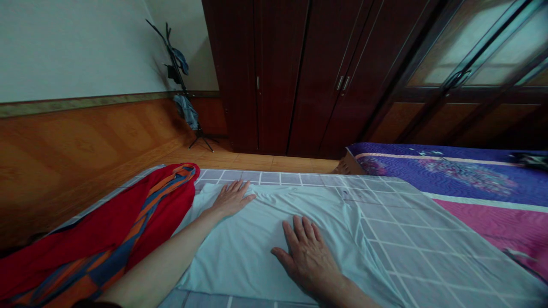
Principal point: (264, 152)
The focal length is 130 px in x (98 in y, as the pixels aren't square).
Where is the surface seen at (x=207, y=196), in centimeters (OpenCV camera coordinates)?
(-17.4, 17.9, 40.6)

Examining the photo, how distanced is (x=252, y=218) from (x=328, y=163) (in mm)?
1530

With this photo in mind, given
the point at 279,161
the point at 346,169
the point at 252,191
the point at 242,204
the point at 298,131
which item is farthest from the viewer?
the point at 279,161

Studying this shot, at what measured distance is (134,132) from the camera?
4.723 ft

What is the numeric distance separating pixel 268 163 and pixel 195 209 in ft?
4.244

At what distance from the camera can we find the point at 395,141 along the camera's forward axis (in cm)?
126.7

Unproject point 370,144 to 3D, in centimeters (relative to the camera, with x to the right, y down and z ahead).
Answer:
(86.7, -7.9, 110.3)

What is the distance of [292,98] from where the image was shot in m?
1.272

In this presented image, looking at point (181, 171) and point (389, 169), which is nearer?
point (181, 171)

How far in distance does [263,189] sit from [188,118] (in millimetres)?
1576

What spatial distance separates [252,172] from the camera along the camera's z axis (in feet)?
1.705

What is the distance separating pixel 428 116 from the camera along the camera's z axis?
3.920 ft

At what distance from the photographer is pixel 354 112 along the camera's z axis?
4.115ft

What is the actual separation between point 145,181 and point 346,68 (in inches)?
59.49

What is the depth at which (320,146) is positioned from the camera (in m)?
1.601

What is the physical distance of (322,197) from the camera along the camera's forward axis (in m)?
0.401

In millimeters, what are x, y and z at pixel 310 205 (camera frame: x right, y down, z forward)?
(128, 198, 376)

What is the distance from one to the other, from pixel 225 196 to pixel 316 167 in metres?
1.351

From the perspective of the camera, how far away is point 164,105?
5.304 feet

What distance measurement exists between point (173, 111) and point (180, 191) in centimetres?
179.7

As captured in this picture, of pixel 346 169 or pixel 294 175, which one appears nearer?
pixel 294 175

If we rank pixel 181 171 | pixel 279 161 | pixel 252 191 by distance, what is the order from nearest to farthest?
pixel 252 191 < pixel 181 171 < pixel 279 161

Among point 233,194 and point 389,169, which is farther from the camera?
point 389,169
